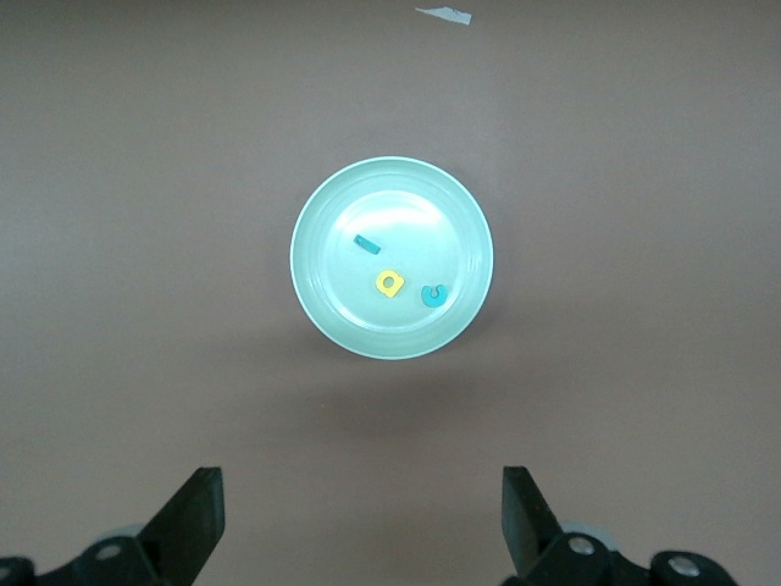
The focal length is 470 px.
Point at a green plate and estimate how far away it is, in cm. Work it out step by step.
Pixel: (394, 214)
Edges: (391, 156), (391, 358)
Size in pixels = 358 - 156 = 202 px
Actual size ≈ 19.7 cm
Depth = focal length × actual size / size in pixels = 470 × 19.7 / 202 = 45.8 cm
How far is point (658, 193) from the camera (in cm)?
47.7
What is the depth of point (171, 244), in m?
0.485
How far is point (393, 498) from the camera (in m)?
0.514
